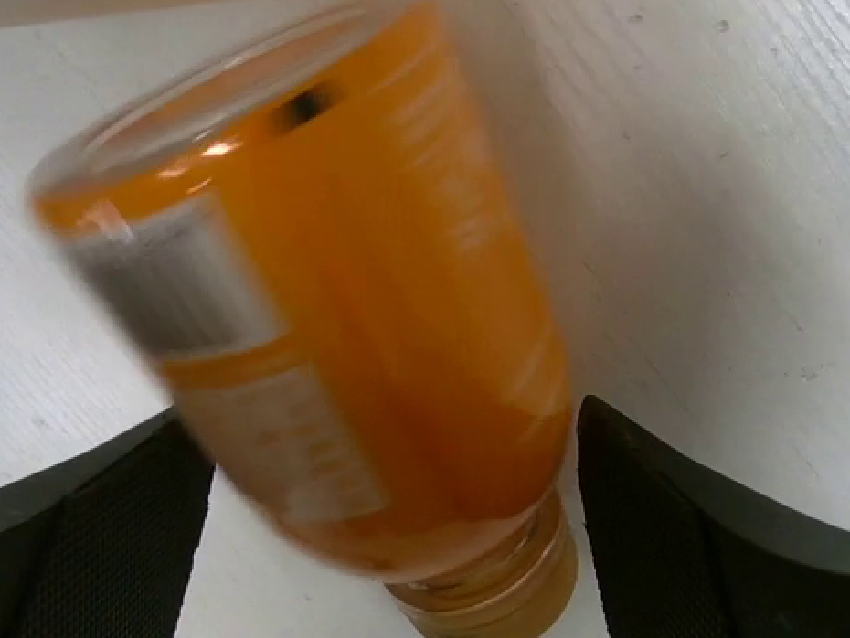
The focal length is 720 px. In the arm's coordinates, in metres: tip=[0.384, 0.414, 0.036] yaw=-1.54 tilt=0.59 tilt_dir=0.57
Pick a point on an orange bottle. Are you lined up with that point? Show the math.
Orange bottle: at (289, 220)
Going straight down, the gripper lands at: (424, 375)
Offset right in the picture ≈ 0.008 m, ignoring height (the point only appears left of the landing spot because of the viewpoint)
Offset up in the picture ≈ 0.053 m
Picture right, in the arm's axes = (cos(yaw), sin(yaw)) = (cos(-1.54), sin(-1.54)) = (0.031, -1.000)
Picture up, in the arm's axes = (-sin(yaw), cos(yaw)) = (1.000, 0.031)
Move = offset right × picture right + offset up × picture up = 0.008 × (0.031, -1.000) + 0.053 × (1.000, 0.031) = (0.053, -0.006) m
New position = tip + move = (0.384, 0.414) + (0.053, -0.006) = (0.437, 0.408) m
Length of the move = √(0.053² + (-0.006)²) = 0.053 m
Lined up (within 0.02 m)? 0.053 ≥ 0.02, so no
